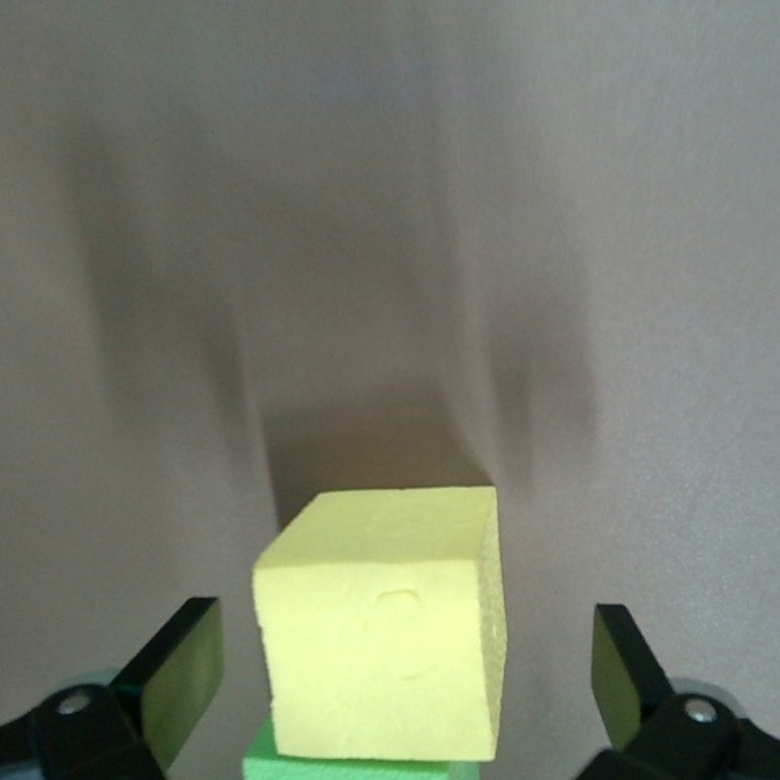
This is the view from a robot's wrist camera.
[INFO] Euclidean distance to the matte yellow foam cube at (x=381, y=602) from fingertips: 0.8in
